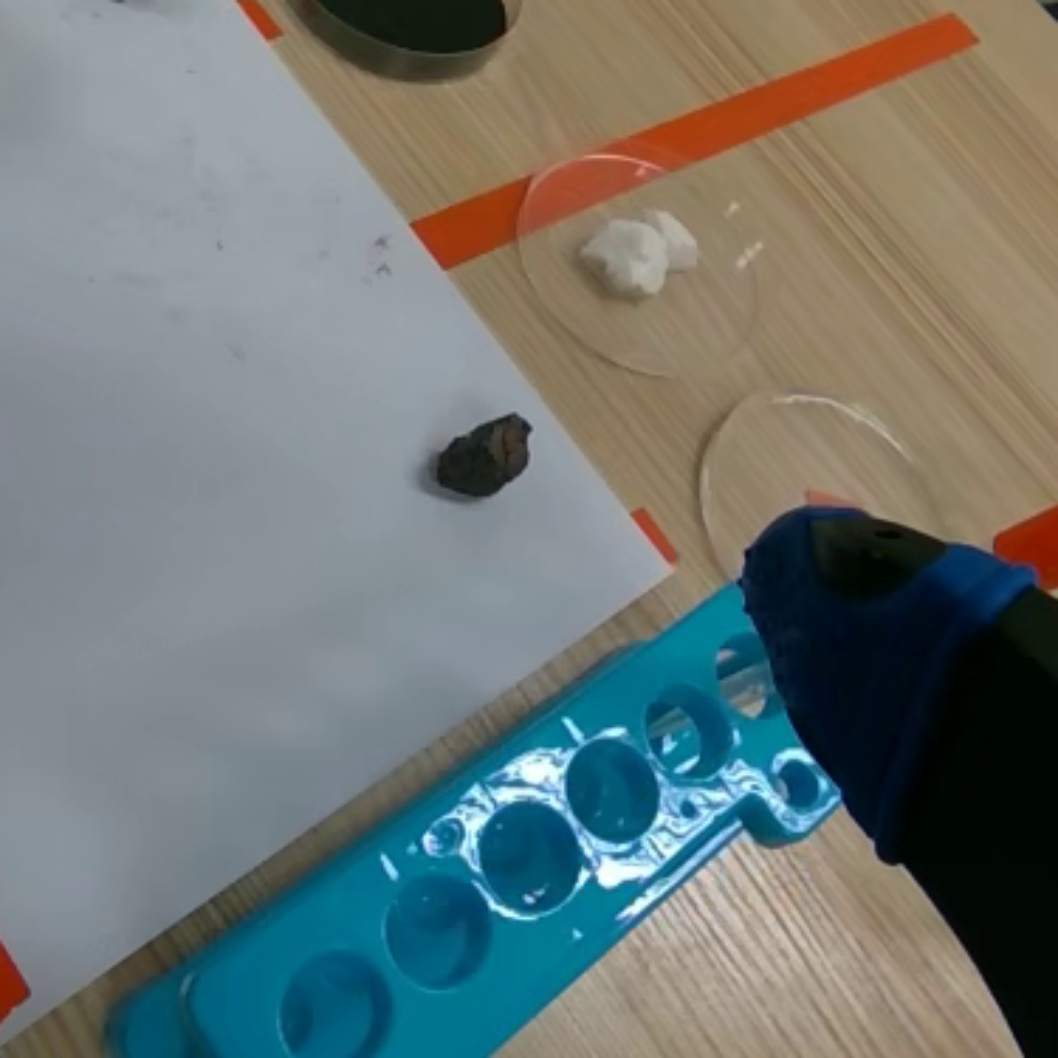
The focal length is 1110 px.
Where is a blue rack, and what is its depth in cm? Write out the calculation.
Position in the image: (506, 892)
Opposite edges: (409, 807), (545, 1000)
Span in the image = sqrt((545 - 409)**2 + (1000 - 807)**2) = 236 px
Real span ~ 5.2 cm
Distance = focal length * real span / span in the image = 1110 * 5.2 / 236 = 24.5 cm
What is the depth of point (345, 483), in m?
0.310
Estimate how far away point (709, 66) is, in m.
0.440
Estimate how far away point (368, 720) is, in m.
0.284
